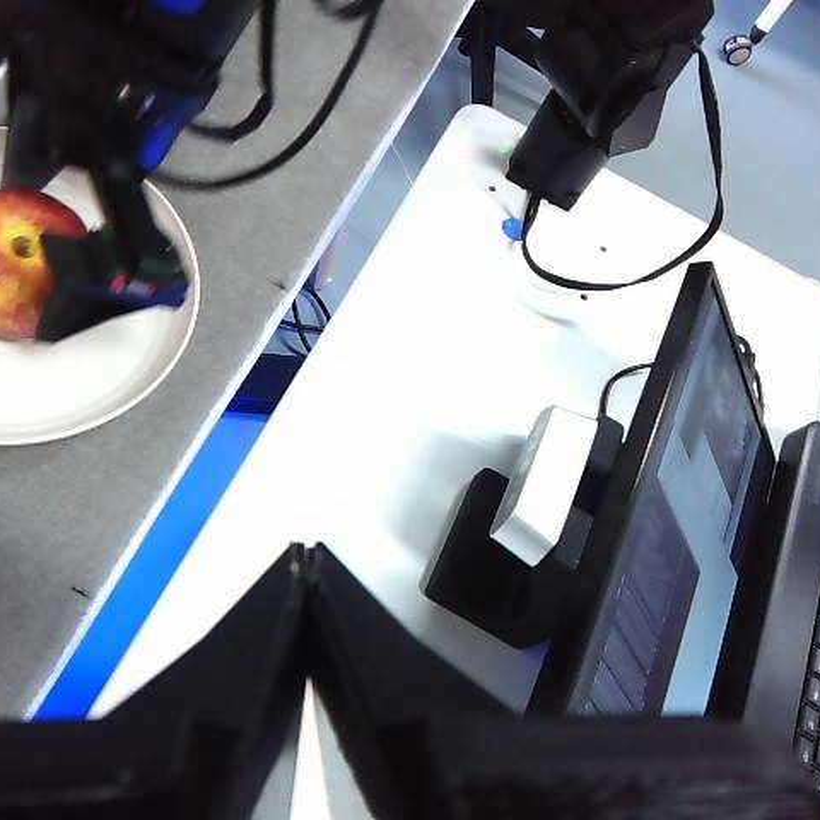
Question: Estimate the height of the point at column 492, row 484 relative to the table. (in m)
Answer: 0.021

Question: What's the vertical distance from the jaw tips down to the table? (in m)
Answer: 0.267

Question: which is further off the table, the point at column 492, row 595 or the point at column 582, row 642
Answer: point at column 582, row 642

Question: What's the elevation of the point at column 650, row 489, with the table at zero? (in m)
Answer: 0.114

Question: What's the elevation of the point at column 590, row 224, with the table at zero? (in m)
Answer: 0.000

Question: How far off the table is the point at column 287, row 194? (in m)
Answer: 0.000

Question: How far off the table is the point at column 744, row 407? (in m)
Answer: 0.065

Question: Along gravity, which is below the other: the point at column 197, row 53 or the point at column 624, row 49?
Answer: point at column 624, row 49

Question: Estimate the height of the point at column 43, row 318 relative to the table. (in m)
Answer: 0.041

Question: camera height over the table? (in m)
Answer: 0.395

